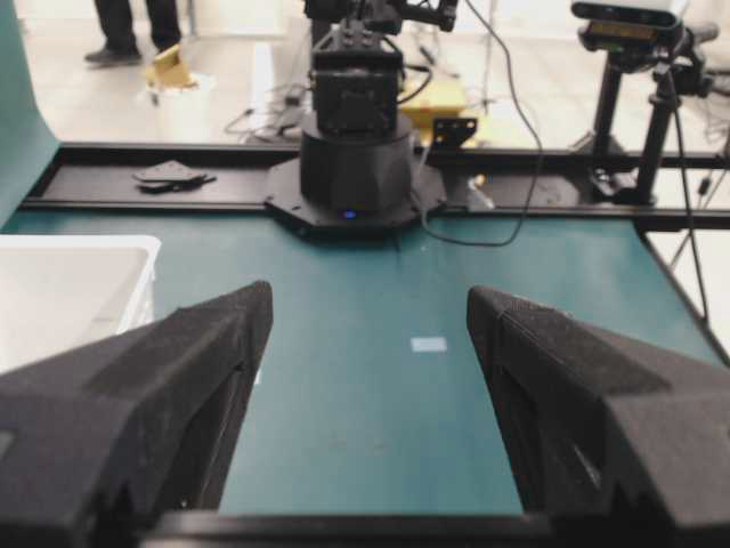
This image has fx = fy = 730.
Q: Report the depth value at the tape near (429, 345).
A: 630 millimeters
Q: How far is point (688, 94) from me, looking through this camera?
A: 856 millimeters
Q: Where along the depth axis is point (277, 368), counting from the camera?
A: 598 millimeters
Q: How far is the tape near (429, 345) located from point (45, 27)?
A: 4868 millimeters
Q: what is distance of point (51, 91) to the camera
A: 3648 millimeters
